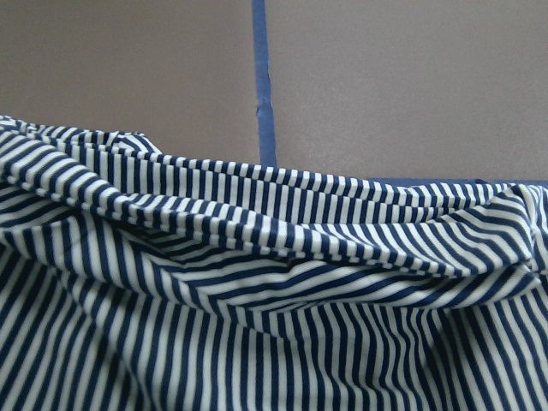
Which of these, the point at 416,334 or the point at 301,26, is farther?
the point at 301,26

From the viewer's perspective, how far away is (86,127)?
0.23 m

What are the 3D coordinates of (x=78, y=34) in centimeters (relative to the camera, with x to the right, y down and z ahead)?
(-13.0, -11.2, 26.0)

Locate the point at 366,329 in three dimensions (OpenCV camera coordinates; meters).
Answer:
(0.039, 0.054, 0.172)

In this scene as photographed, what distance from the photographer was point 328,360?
0.17 meters

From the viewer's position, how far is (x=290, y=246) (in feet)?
0.53

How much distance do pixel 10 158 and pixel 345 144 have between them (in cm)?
17.3

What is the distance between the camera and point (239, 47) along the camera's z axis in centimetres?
27.2

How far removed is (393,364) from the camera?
0.17 metres

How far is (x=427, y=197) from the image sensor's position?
0.650 feet

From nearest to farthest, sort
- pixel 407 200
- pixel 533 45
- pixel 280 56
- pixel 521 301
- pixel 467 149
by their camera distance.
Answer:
pixel 521 301, pixel 407 200, pixel 467 149, pixel 280 56, pixel 533 45

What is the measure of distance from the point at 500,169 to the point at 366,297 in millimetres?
149

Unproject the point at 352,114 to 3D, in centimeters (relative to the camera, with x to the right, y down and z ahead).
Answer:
(5.0, -5.8, 25.6)

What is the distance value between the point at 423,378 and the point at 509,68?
9.55 inches

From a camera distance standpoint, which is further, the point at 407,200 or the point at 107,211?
the point at 407,200

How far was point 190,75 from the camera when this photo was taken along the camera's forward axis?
0.835 feet

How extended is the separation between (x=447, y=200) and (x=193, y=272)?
0.13 metres

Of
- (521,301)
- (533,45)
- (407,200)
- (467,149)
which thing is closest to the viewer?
(521,301)

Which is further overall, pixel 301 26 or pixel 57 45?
pixel 301 26

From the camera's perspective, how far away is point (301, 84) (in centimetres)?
26.3

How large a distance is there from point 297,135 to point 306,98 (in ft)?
0.10

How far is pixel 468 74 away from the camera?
0.941 feet

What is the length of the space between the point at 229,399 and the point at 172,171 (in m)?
0.10
